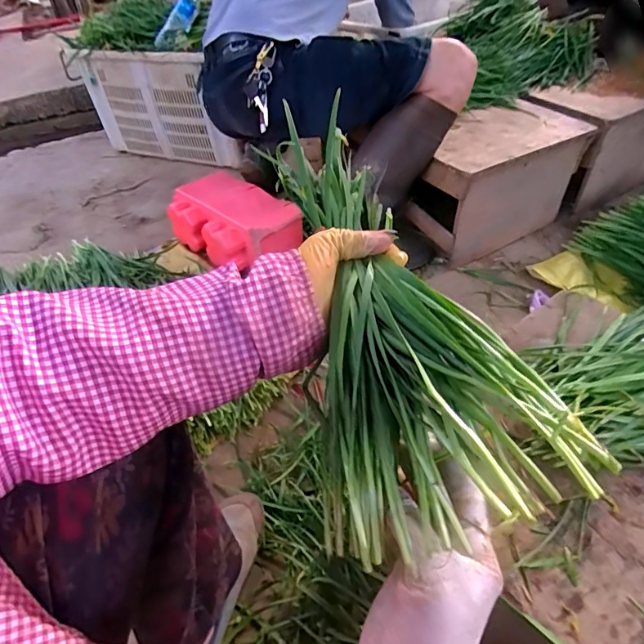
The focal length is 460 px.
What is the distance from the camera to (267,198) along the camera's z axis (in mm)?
1129

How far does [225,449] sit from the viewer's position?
0.77 m

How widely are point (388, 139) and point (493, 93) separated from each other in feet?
1.35

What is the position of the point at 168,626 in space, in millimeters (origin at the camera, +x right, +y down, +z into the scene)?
(-161, 318, 477)

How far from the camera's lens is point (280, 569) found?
2.137 feet

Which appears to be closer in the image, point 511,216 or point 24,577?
point 24,577

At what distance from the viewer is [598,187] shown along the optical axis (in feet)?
3.92

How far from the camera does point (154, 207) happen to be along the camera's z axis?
1.30 meters

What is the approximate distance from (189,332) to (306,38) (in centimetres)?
93.8

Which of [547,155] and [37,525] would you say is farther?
[547,155]

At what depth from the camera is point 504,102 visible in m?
1.13

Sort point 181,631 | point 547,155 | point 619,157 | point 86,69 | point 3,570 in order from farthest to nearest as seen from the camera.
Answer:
1. point 86,69
2. point 619,157
3. point 547,155
4. point 181,631
5. point 3,570

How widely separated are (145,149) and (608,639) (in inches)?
66.07

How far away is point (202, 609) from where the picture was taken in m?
0.52

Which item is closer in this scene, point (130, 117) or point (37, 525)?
point (37, 525)

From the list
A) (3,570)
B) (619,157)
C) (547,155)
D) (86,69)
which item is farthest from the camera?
(86,69)

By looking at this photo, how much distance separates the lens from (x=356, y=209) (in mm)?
376

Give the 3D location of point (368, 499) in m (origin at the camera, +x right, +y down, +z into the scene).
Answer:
(0.026, 0.105, 0.276)

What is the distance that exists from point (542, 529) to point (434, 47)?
0.81 metres

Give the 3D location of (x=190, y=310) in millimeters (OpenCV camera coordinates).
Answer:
(-88, -7, 298)

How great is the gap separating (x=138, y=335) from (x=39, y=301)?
69 millimetres

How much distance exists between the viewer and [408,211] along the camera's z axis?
1068 mm

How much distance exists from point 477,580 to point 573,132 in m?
1.03
